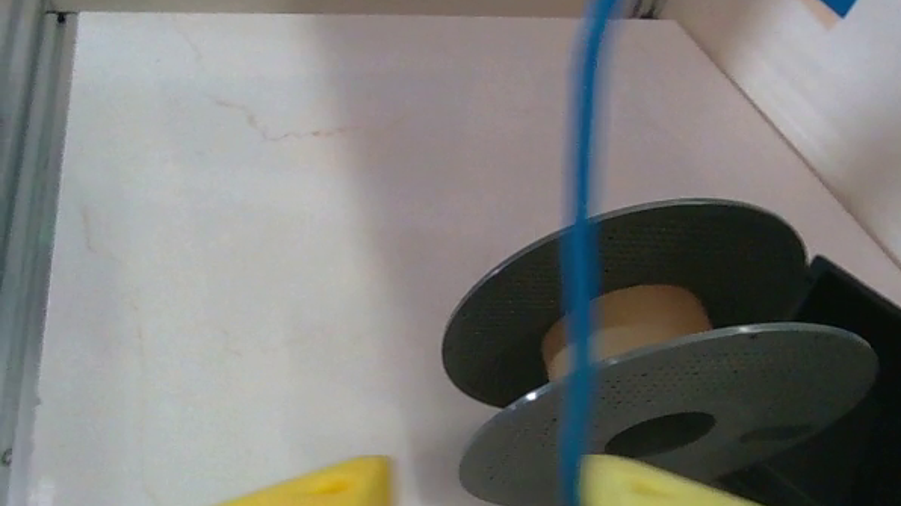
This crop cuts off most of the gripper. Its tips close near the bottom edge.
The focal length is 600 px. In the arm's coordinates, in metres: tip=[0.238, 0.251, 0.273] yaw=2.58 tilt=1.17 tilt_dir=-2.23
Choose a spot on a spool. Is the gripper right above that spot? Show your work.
Spool: pixel (665, 349)
Where the gripper would land: below the picture
Offset right in the picture: about 0.079 m
Offset up in the picture: about 0.078 m
Picture right, in the arm's axes = (cos(yaw), sin(yaw)) = (cos(2.58), sin(2.58)) = (-0.846, 0.533)
Picture up, in the arm's axes = (-sin(yaw), cos(yaw)) = (-0.533, -0.846)
Move = offset right * picture right + offset up * picture up = 0.079 * (-0.846, 0.533) + 0.078 * (-0.533, -0.846) = (-0.108, -0.024) m
Target = tip + move = (0.238, 0.251) + (-0.108, -0.024) = (0.130, 0.227) m
Length of the move = sqrt((-0.108)^2 + (-0.024)^2) = 0.111 m
Lined up (within 0.02 m)? 0.111 >= 0.02, so no
